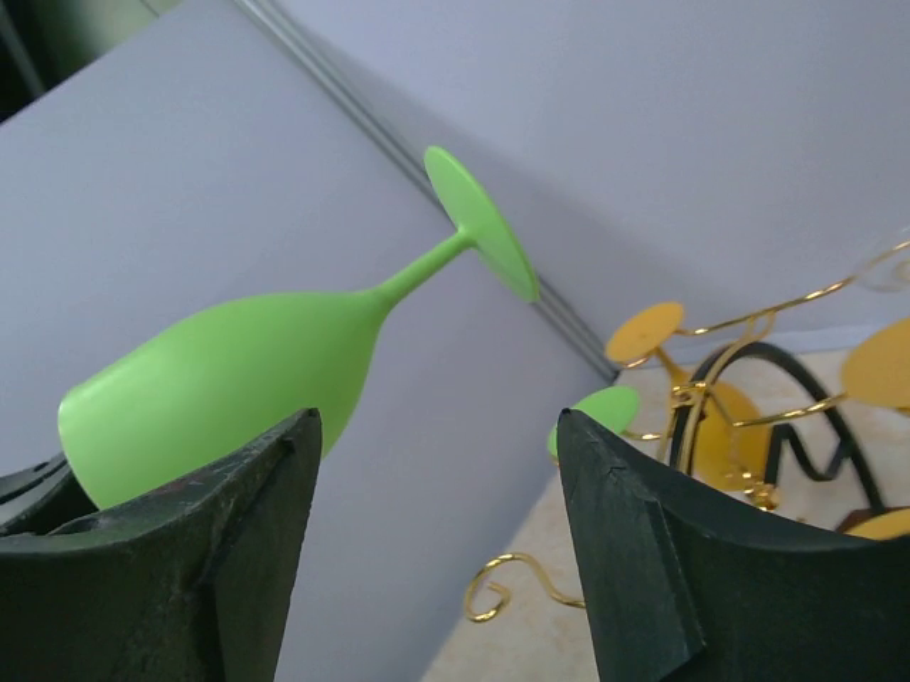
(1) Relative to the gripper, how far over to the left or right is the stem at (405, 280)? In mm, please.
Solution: left: 17
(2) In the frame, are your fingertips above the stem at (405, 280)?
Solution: no
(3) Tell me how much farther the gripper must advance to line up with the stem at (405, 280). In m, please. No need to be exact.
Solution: 0.10
